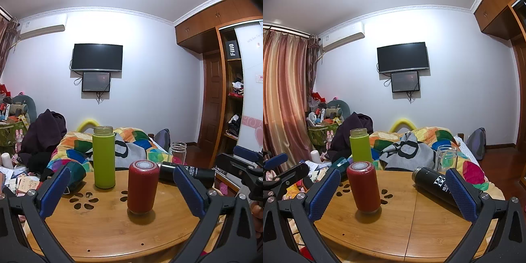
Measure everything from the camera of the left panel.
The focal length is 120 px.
please estimate depth for the green cup near (104, 157) 0.323 m
Tell me the distance between the dark teal cup near (75, 173) and the red cup near (142, 187). 0.203 m
please estimate depth for pixel (150, 124) 2.112 m
